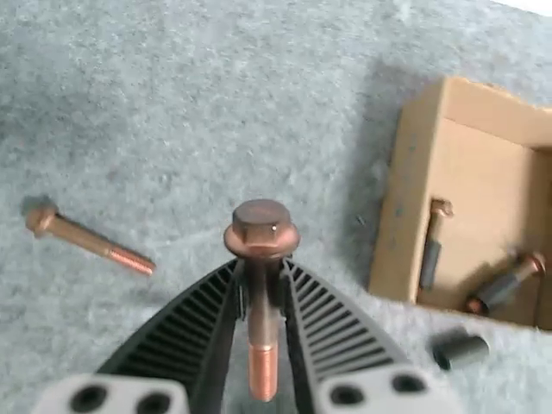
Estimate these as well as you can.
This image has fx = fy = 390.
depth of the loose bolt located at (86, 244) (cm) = 22.7
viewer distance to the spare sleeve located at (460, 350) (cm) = 27.4
